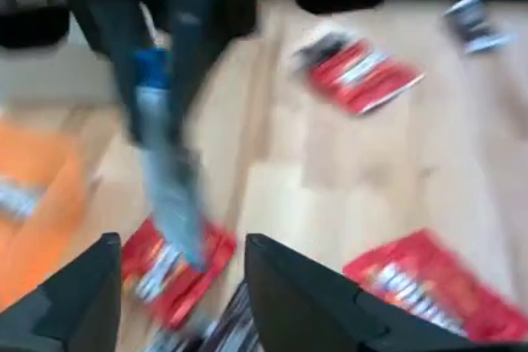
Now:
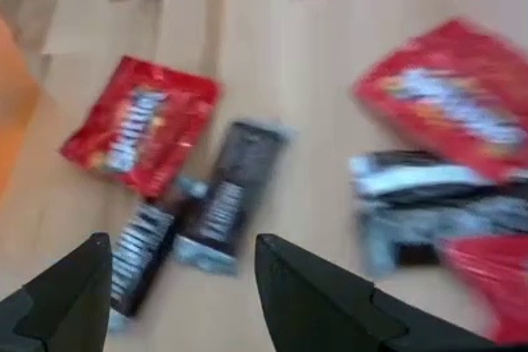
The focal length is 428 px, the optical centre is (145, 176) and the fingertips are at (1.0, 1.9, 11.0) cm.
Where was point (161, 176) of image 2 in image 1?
[180, 311]
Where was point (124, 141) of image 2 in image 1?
[152, 275]
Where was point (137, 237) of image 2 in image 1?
out of view
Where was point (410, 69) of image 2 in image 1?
[385, 264]
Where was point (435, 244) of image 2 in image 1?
out of view
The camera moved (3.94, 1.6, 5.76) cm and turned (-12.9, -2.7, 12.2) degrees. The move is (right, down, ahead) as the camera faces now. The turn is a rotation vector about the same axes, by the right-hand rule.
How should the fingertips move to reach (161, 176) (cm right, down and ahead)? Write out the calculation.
Same point in image 1: (180, 311)
Lens distortion: small
Corrected for the turn = (180, 311) rotated by (12.9, 2.7, -12.2) degrees = (215, 200)
Shift in x = 215 - 161 = 54 px
Pixels from centre = 215 - 145 = 70 px
Depth = (focal length · move right - pixels from centre · move ahead) / shift = (428 · 3.94 - 70 · 5.76) / 54 = (1686.32 - 403.2) / 54 = 1283.12 / 54 = 23.8 cm
Right of the camera = (x - centre x) · depth / focal length = (161 - 145) · 23.8 / 428 = 0.9 cm
Down from the camera = (y - centre y) · depth / focal length = (176 - 176) · 23.8 / 428 = 0.0 cm
Offset = (right, down, depth) - fingertips = (0.9, 0.0, 23.8) - (1.0, 1.9, 11.0) = (-0.1, -1.9, 12.8) cm
Between the fingers? no
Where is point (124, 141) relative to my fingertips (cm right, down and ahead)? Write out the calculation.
Same point in image 1: (152, 275)
Lens distortion: small
Corrected for the turn = (152, 275) rotated by (12.9, 2.7, -12.2) degrees = (182, 172)
Shift in x = 182 - 124 = 58 px
Pixels from centre = 182 - 145 = 37 px
Depth = (focal length · move right - pixels from centre · move ahead) / shift = (428 · 3.94 - 37 · 5.76) / 58 = (1686.32 - 213.12) / 58 = 1473.2 / 58 = 25.4 cm
Right of the camera = (x - centre x) · depth / focal length = (124 - 145) · 25.4 / 428 = -1.2 cm
Down from the camera = (y - centre y) · depth / focal length = (141 - 176) · 25.4 / 428 = -2.1 cm
Offset = (right, down, depth) - fingertips = (-1.2, -2.1, 25.4) - (1.0, 1.9, 11.0) = (-2.2, -4.0, 14.4) cm
Between the fingers? no
